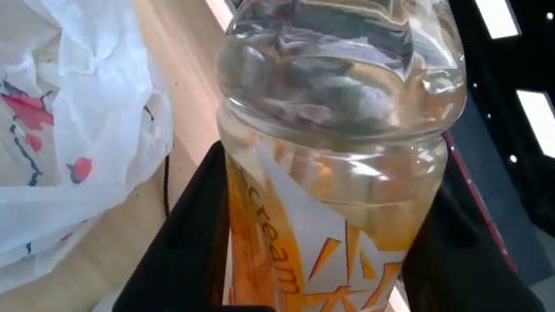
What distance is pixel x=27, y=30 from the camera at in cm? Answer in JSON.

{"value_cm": 31.2}

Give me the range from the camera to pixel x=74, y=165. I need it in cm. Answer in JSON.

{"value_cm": 29.0}

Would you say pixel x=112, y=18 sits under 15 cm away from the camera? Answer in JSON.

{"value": false}

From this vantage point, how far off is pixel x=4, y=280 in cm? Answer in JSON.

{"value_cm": 18.8}

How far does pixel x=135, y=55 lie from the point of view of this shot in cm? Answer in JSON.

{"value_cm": 35.4}

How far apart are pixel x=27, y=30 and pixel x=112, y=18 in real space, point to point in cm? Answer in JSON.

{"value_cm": 7.3}

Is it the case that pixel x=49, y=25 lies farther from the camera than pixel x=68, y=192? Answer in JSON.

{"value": true}

